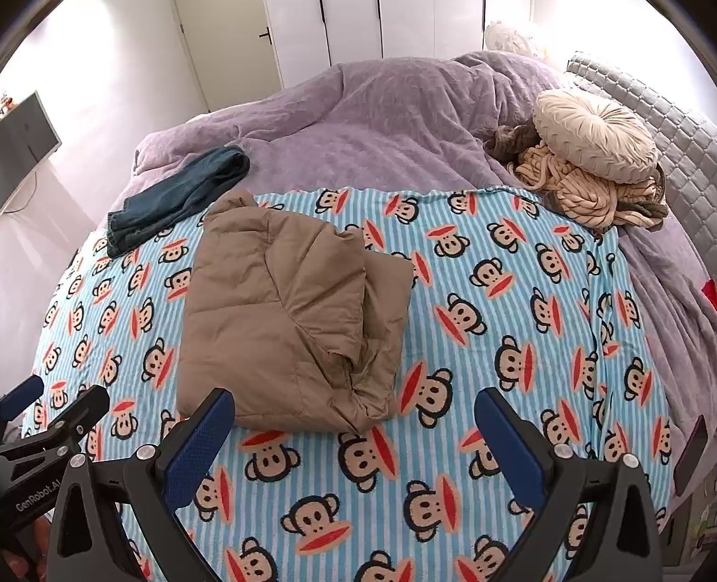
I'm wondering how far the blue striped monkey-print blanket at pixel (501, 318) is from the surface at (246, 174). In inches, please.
It comes to 25.1 in.
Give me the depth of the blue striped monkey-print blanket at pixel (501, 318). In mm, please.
I'd say 399 mm.
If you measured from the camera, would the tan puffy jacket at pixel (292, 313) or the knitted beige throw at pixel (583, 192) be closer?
The tan puffy jacket is closer to the camera.
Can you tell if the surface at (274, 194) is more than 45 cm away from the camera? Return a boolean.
true
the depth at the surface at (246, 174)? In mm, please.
It's about 629 mm away.
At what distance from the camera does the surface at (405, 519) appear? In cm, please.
25.0 cm.
